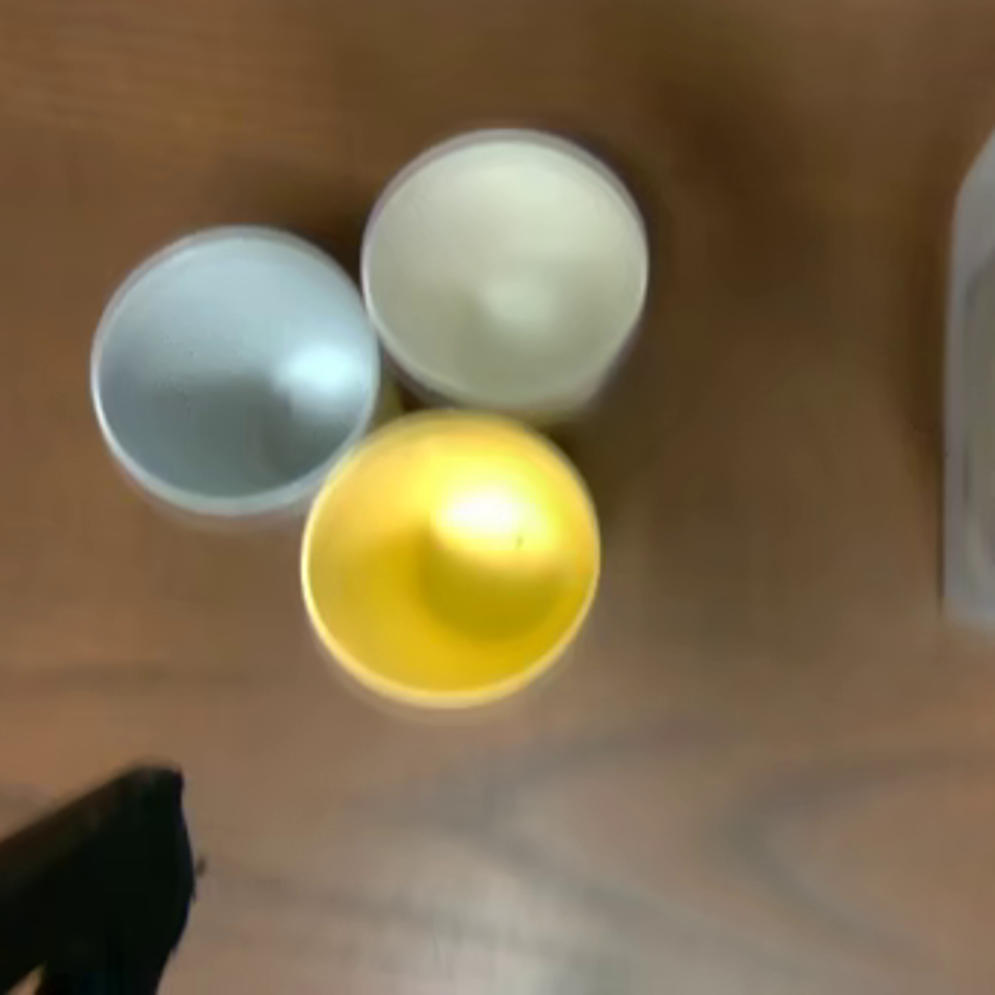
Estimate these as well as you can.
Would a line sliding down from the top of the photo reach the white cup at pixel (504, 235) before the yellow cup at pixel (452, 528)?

yes

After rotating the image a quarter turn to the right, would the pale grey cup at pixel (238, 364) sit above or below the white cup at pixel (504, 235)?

above

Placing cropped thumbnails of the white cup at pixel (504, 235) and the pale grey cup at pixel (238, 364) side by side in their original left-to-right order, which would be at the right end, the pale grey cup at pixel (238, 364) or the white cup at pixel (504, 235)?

the white cup

